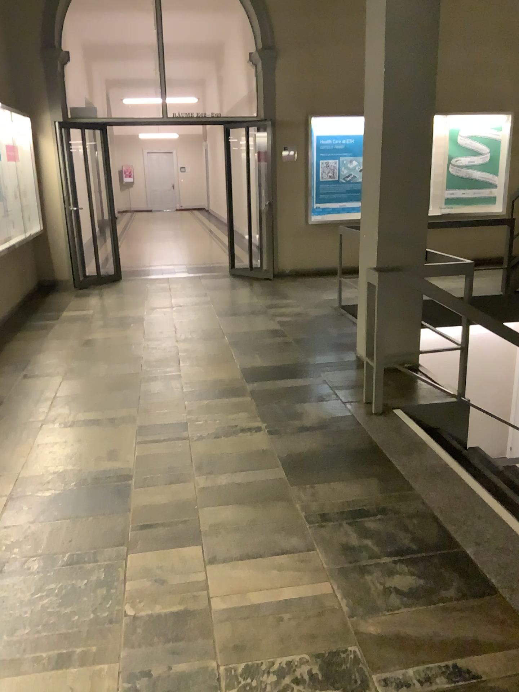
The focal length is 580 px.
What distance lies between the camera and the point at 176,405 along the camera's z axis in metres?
3.80

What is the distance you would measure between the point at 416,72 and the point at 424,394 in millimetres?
2159

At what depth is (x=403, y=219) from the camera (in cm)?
411

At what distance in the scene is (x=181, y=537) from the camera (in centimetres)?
244

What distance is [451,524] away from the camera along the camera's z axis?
247cm

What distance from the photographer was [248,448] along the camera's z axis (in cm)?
320

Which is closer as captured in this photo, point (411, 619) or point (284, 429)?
point (411, 619)

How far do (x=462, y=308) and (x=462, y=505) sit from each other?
1367 millimetres

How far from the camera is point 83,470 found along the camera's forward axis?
300 cm

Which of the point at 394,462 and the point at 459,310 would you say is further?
the point at 459,310

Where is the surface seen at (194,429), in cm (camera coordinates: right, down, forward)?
(-38, 55, 344)

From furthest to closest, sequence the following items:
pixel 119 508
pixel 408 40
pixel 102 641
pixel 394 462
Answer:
pixel 408 40 > pixel 394 462 > pixel 119 508 > pixel 102 641

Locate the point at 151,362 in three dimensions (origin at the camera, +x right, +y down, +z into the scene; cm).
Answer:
(-86, 19, 465)

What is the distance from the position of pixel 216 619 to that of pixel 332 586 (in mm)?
444

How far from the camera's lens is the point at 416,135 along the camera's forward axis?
3.98 m

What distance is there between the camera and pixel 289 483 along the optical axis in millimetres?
2842

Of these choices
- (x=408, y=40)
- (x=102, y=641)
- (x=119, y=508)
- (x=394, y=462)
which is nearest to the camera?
(x=102, y=641)

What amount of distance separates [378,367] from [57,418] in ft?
7.03

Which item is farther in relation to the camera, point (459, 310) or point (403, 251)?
point (403, 251)

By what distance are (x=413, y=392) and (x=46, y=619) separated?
2.73m

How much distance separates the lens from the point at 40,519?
259 centimetres

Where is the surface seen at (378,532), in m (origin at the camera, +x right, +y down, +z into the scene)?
(0.51, 0.82, 2.43)

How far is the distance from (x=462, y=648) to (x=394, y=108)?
3.31 meters
